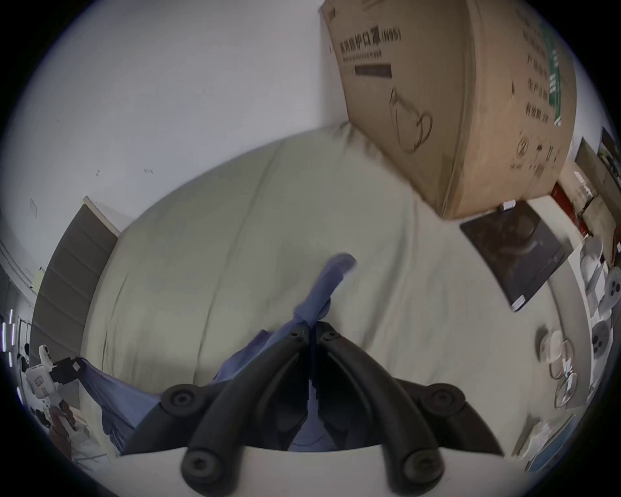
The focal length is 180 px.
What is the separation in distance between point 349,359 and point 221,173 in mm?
710

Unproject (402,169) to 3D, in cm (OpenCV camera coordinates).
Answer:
(19.9, -17.2, 34.2)

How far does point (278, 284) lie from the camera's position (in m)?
0.257

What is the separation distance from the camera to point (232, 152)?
66.5 centimetres

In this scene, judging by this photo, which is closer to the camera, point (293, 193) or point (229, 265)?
point (229, 265)

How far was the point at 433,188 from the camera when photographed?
0.840 ft

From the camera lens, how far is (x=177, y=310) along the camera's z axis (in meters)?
0.274

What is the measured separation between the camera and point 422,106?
0.629 feet

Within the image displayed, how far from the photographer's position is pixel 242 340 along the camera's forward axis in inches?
8.57

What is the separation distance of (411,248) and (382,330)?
124mm

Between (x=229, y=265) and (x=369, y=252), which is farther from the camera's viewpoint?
(x=229, y=265)

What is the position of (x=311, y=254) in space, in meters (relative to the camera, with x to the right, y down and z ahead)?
(0.002, 0.009, 0.273)

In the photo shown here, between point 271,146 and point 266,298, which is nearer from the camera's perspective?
point 266,298

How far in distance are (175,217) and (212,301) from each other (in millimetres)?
431

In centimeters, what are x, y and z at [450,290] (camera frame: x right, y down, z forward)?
(17.9, 5.3, 18.6)

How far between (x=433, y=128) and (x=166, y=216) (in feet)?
2.667

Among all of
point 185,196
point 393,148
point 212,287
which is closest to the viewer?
point 212,287

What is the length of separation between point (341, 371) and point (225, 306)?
24.1 cm

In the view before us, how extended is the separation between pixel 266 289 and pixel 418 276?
210 mm

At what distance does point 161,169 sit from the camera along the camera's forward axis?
0.624 m

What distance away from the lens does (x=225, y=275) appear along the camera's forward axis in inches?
11.54

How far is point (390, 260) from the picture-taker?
9.22 inches

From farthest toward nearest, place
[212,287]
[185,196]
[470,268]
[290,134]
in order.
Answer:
[290,134]
[185,196]
[212,287]
[470,268]
